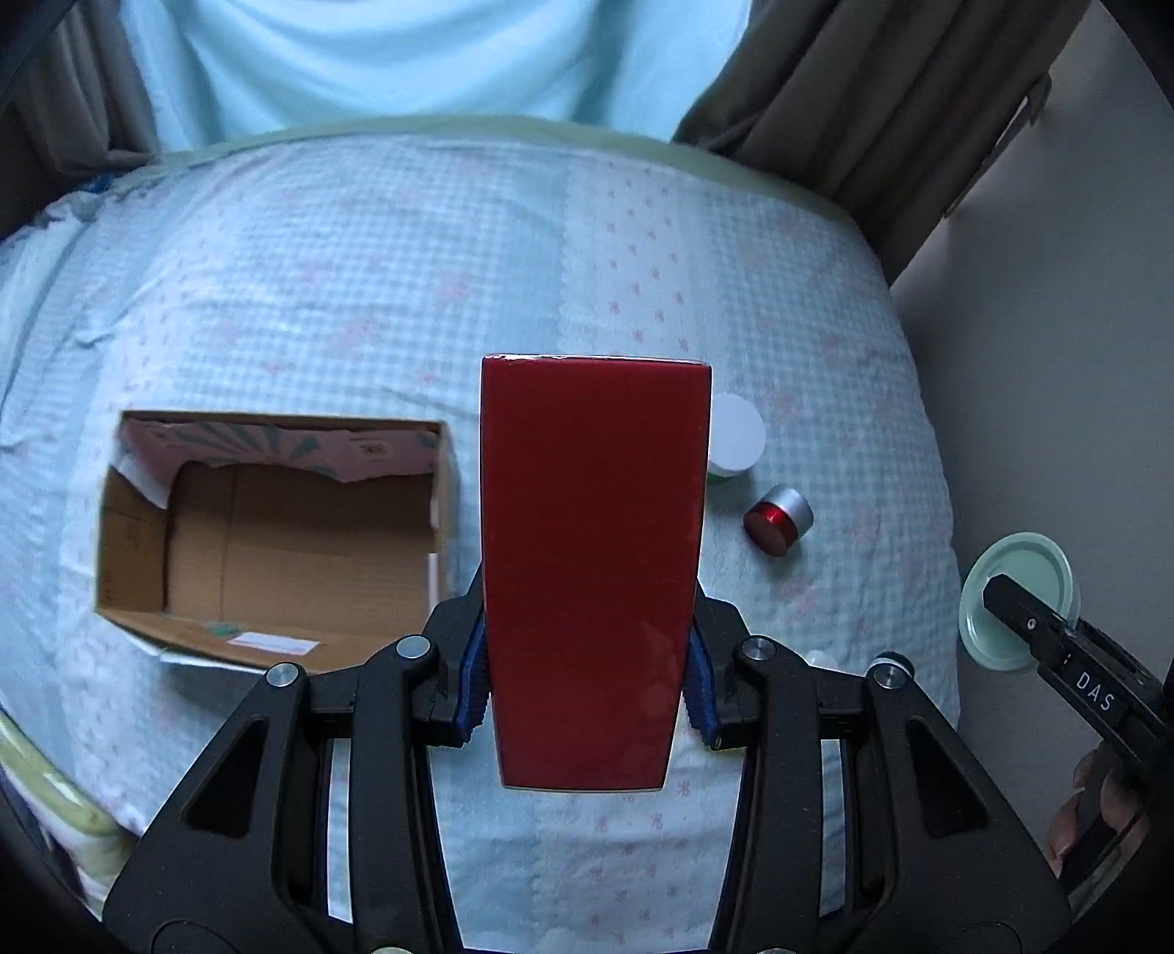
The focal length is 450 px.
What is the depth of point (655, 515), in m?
0.095
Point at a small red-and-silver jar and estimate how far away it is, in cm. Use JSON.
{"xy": [779, 517], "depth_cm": 39.2}
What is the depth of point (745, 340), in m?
0.521
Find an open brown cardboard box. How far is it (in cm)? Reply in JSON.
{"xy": [275, 536], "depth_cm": 33.9}
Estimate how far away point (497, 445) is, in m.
0.091
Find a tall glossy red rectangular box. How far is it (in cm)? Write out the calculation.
Location: (594, 565)
Opposite edges: (483, 571), (696, 577)
Apparent size = √((696 - 483)² + (577 - 571)²) = 213 px
Real size ≈ 4.8 cm
Depth = focal length × real size / apparent size = 450 × 4.8 / 213 = 10.1 cm
